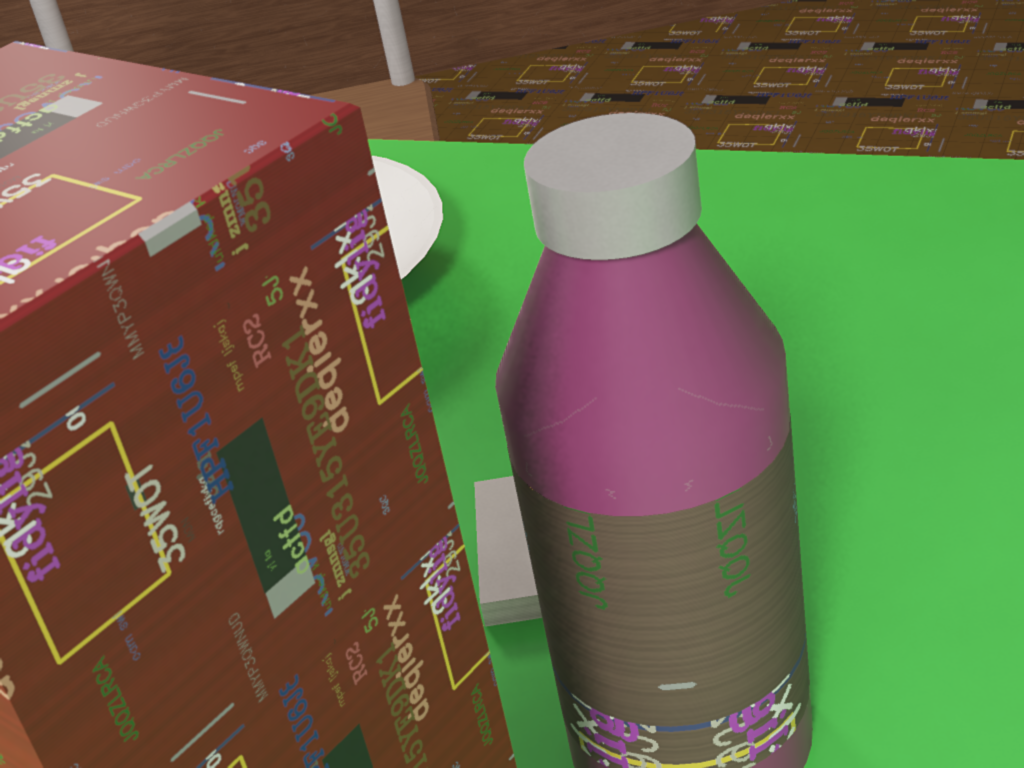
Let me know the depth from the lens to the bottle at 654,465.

From where the picture was taken, the bottle at 654,465 is about 0.264 metres away.

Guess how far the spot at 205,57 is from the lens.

Looking through the camera, the spot at 205,57 is about 2.948 metres away.

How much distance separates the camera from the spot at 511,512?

The distance between the camera and the spot at 511,512 comes out to 0.406 metres.

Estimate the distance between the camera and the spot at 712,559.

From where the picture was taken, the spot at 712,559 is about 0.279 metres away.

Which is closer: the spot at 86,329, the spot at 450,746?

Comparing the spot at 86,329 with the spot at 450,746, the nearer to the camera is the spot at 86,329.

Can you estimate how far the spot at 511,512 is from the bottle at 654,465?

The real-world distance between the bottle at 654,465 and the spot at 511,512 is approximately 0.145 metres.

